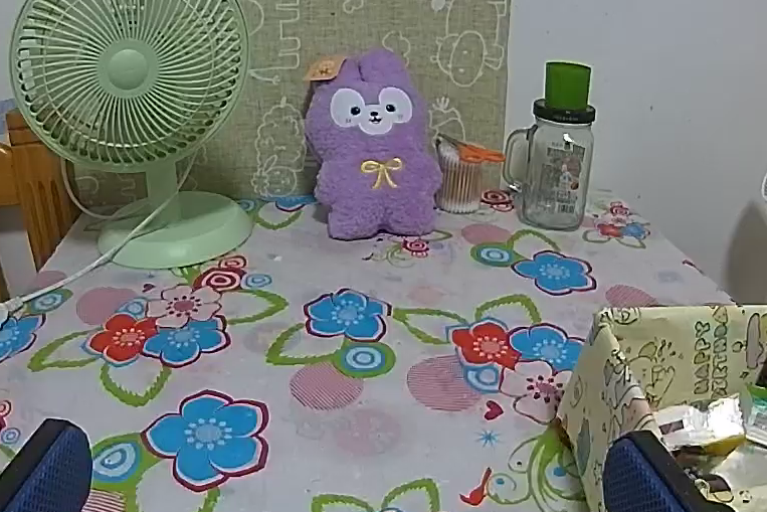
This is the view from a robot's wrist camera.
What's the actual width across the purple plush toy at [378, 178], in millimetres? around 122 millimetres
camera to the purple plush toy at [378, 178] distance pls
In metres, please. around 0.648 metres
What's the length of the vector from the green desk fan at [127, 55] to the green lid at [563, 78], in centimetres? around 44.5 centimetres
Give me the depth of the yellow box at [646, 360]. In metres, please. around 0.347 metres
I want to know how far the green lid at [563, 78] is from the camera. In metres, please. around 0.625 metres
